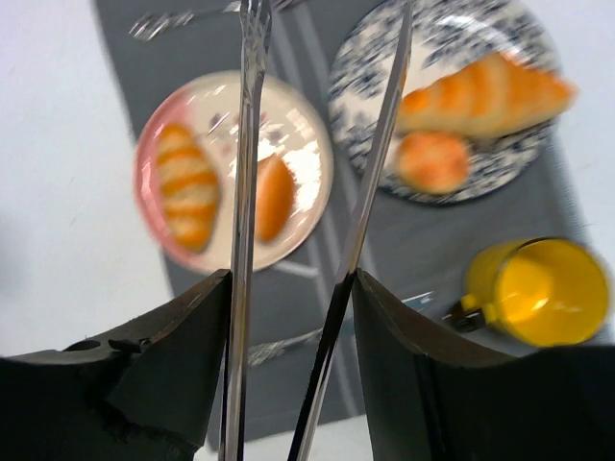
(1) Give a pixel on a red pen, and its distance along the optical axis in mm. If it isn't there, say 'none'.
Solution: none
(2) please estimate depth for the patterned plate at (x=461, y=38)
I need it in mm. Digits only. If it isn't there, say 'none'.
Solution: 377
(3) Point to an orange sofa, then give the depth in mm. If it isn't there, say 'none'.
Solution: none
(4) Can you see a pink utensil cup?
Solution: no
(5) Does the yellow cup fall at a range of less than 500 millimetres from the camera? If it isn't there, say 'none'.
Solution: yes
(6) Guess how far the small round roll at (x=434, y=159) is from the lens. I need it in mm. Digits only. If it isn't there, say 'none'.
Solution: 337
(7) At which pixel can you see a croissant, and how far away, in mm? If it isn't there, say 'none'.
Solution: (x=485, y=91), 314 millimetres
